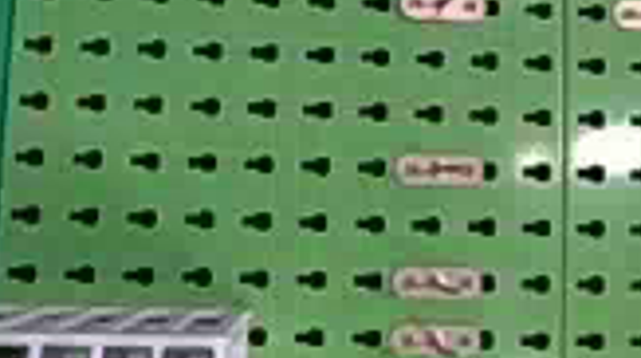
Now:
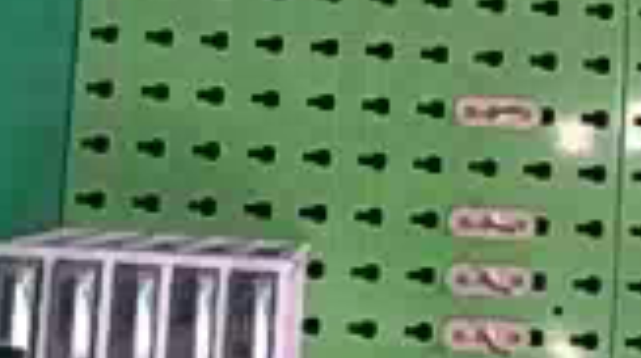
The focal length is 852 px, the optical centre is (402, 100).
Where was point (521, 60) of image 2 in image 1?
[461, 116]
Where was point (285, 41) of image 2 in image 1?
[221, 103]
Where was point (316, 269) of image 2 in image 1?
[258, 336]
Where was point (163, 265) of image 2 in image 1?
[93, 346]
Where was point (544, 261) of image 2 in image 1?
[491, 319]
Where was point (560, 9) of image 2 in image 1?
[499, 63]
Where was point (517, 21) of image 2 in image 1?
[456, 76]
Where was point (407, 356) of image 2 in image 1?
out of view
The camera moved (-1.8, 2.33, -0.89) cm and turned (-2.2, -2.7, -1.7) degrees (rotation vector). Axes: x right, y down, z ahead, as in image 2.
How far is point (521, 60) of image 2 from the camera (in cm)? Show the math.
In image 1: (461, 116)
Lens distortion: small
Corrected for the turn = (461, 116) rotated by (2.2, 2.7, 1.7) degrees = (501, 86)
Shift in y = 86 − 60 = 26 px
Pixels from centre = 86 − 100 = -14 px
Depth = (focal length × move down − pixels from centre × move ahead) ÷ shift = (852 × 2.33 − (-14) × (-0.89)) ÷ 26 = (1985.16 − 12.46) ÷ 26 = 1972.7 ÷ 26 = 75.9 cm
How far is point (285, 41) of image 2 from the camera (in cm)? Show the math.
In image 1: (221, 103)
Lens distortion: small
Corrected for the turn = (221, 103) rotated by (2.2, 2.7, 1.7) degrees = (263, 66)
Shift in y = 66 − 41 = 25 px
Pixels from centre = 66 − 100 = -34 px
Depth = (focal length × move down − pixels from centre × move ahead) ÷ shift = (852 × 2.33 − (-34) × (-0.89)) ÷ 25 = (1985.16 − 30.26) ÷ 25 = 1954.9 ÷ 25 = 78.2 cm
